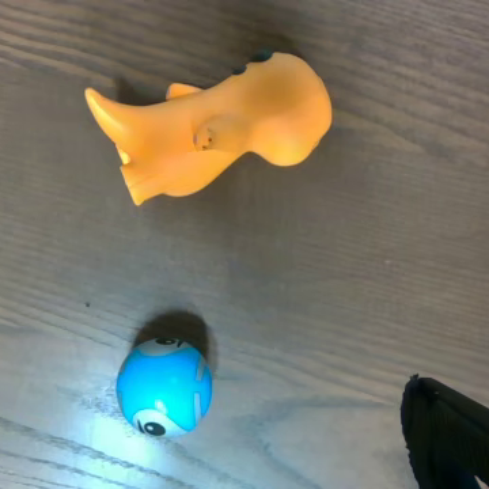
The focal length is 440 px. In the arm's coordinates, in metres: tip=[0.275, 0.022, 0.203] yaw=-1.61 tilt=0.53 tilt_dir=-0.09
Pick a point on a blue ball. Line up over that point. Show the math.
Blue ball: pixel (165, 375)
Going straight down, the gripper lands at: (179, 317)
Offset right in the image ≈ -0.008 m
Offset up in the image ≈ -0.028 m
Image right, in the arm's axes = (cos(yaw), sin(yaw)) = (cos(-1.61), sin(-1.61)) = (-0.039, -0.999)
Image up, in the arm's axes = (-sin(yaw), cos(yaw)) = (0.999, -0.039)
Move = offset right × image right + offset up × image up = -0.008 × (-0.039, -0.999) + (-0.028) × (0.999, -0.039) = (-0.028, 0.009) m
Target = tip + move = (0.275, 0.022) + (-0.028, 0.009) = (0.247, 0.031) m
Distance to move = √((-0.028)² + 0.009²) = 0.029 m
Lined up before moving (within 0.02 m)? 0.029 ≥ 0.02, so no
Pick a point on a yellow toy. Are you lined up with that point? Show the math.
Yellow toy: pixel (179, 137)
Going straight down, the gripper lands at: (179, 317)
Offset right in the image ≈ -0.001 m
Offset up in the image ≈ 0.108 m
Image right, in the arm's axes = (cos(yaw), sin(yaw)) = (cos(-1.61), sin(-1.61)) = (-0.039, -0.999)
Image up, in the arm's axes = (-sin(yaw), cos(yaw)) = (0.999, -0.039)
Move = offset right × image right + offset up × image up = -0.001 × (-0.039, -0.999) + 0.108 × (0.999, -0.039) = (0.108, -0.003) m
Target = tip + move = (0.275, 0.022) + (0.108, -0.003) = (0.383, 0.019) m
Distance to move = √(0.108² + (-0.003)²) = 0.108 m
Lined up (within 0.02 m)? 0.108 ≥ 0.02, so no
